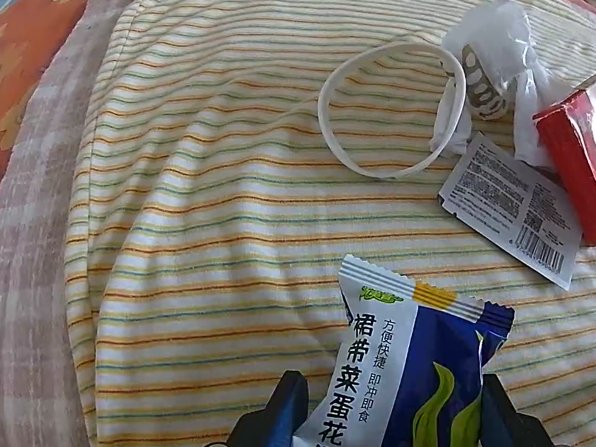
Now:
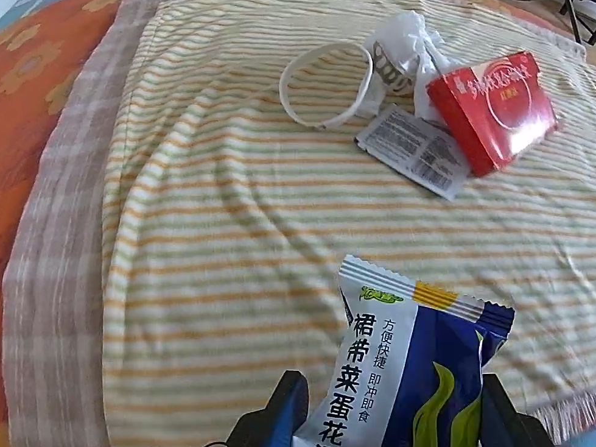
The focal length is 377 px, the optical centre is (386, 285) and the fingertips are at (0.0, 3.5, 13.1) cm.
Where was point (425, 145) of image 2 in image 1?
[528, 200]
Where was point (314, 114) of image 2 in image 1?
[370, 151]
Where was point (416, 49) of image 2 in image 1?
[525, 61]
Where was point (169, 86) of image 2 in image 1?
[150, 106]
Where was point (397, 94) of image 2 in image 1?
[484, 119]
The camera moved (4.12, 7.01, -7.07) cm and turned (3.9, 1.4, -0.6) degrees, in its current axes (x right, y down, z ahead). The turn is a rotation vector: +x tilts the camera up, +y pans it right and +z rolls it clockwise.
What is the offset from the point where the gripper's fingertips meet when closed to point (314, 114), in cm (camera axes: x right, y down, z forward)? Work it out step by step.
Match in image 1: (370, 151)
Lens distortion: too large to triangulate
Estimated depth ≈ 24.5 cm
Right of the camera ≈ -5.1 cm
Down from the camera ≈ -12.2 cm
Offset = (right, down, depth) − fingertips = (-5.1, -12.2, 24.5) − (0.0, 3.5, 13.1) = (-5.1, -15.7, 11.4) cm
Between the fingers? no
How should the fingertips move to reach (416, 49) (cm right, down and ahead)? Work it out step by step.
Match in image 1: (525, 61)
Lens distortion: too large to triangulate
Estimated depth ≈ 22.3 cm
Right of the camera ≈ 2.0 cm
Down from the camera ≈ -16.4 cm
Offset = (right, down, depth) − fingertips = (2.0, -16.4, 22.3) − (0.0, 3.5, 13.1) = (2.0, -19.9, 9.2) cm
Between the fingers? no
